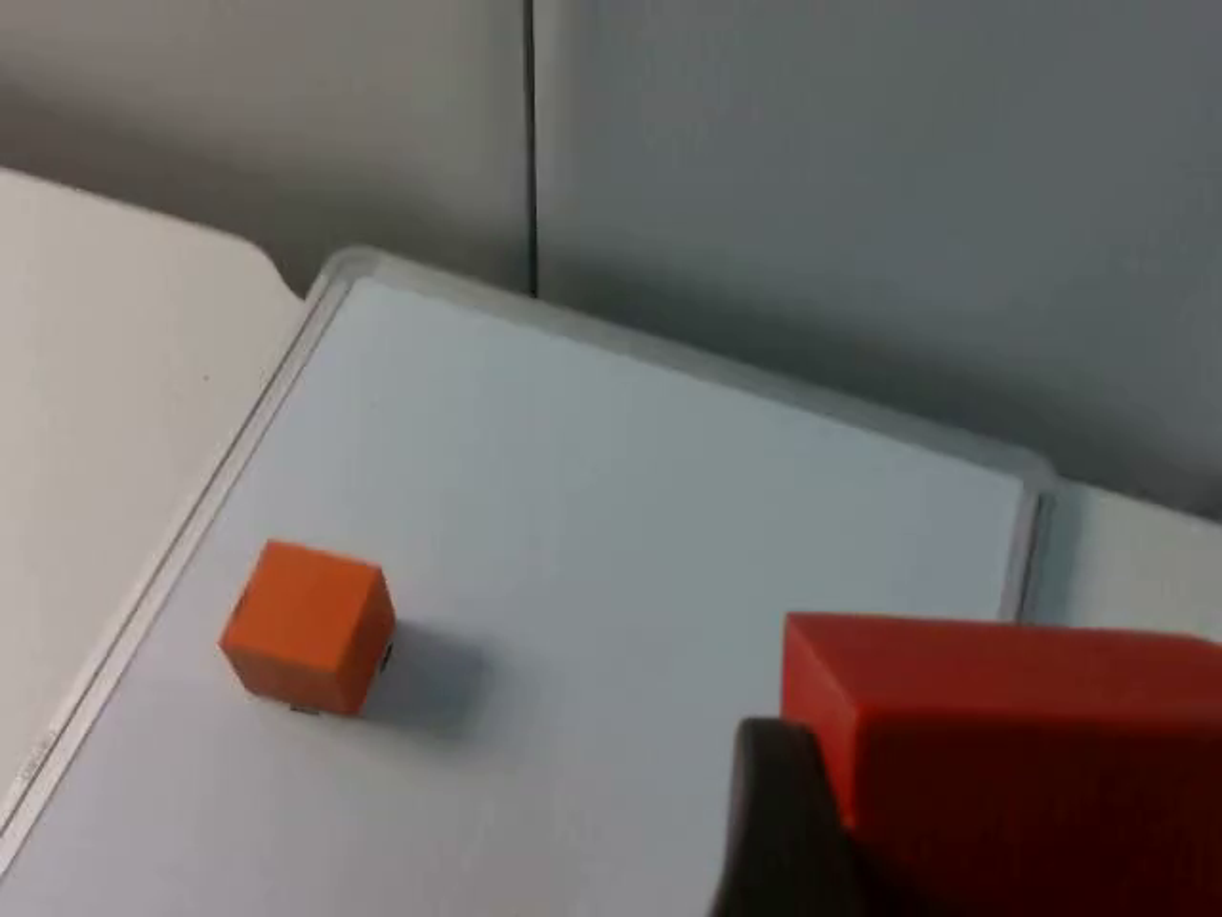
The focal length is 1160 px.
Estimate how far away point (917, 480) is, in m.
0.586
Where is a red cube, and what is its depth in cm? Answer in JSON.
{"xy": [1014, 757], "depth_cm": 9.6}
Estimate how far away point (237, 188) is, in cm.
67.7
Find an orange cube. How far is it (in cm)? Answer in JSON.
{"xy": [306, 625], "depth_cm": 47.2}
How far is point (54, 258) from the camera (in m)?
0.638
